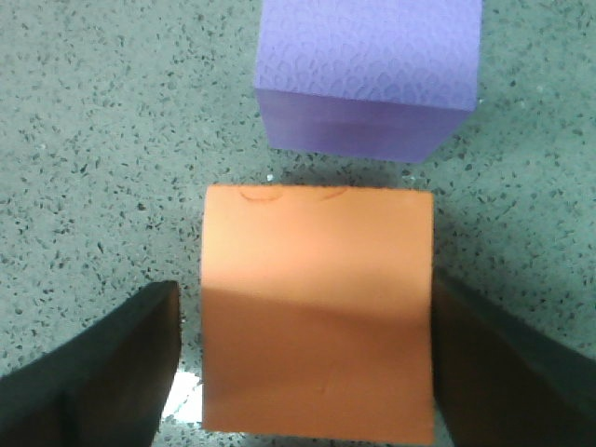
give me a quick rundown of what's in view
An orange block sits on a speckled grey-green surface, with a purple block just above it in the frame. Two blurry black gripper fingers come in from the lower left and lower right, on either side of the orange block.
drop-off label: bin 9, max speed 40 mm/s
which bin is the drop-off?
The drop-off is bin 9.
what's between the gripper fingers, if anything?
An orange block is between the fingers, though it isn't clear that it's being gripped.
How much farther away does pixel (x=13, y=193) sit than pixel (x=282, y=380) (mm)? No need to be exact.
Around 71 mm
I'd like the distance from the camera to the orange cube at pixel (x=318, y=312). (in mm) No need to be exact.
Around 115 mm
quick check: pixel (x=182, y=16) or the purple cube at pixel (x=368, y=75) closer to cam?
The purple cube at pixel (x=368, y=75)
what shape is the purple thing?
It's a block with flat faces, like a cube.
